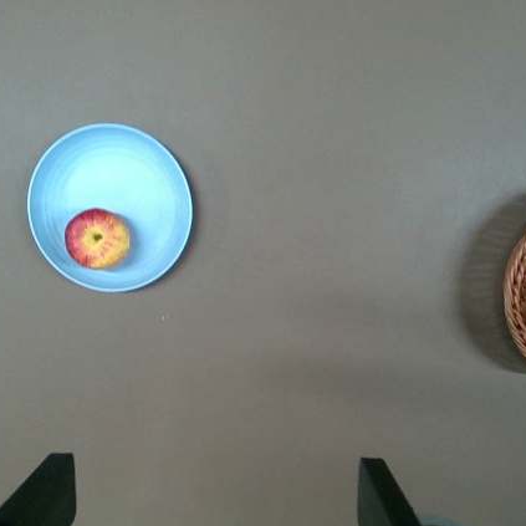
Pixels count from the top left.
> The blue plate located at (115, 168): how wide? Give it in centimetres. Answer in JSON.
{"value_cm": 19.8}
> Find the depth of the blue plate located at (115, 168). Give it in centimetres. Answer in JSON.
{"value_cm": 59.4}
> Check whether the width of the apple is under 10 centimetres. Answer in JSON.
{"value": true}
